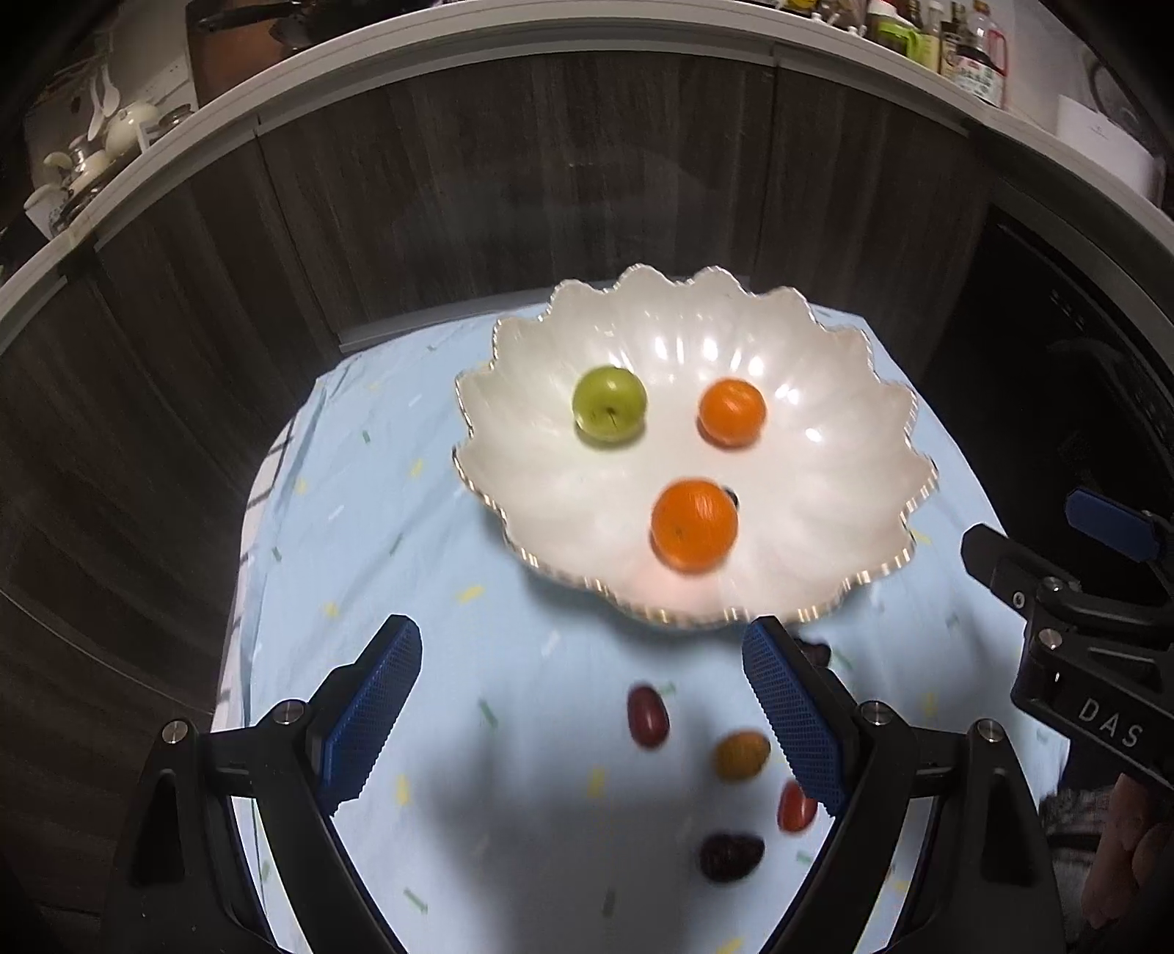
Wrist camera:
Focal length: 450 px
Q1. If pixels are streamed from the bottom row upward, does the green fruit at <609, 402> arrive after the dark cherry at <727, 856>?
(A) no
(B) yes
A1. B

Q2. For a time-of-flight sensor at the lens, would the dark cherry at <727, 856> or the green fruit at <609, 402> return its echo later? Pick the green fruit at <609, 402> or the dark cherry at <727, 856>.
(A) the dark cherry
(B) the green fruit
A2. B

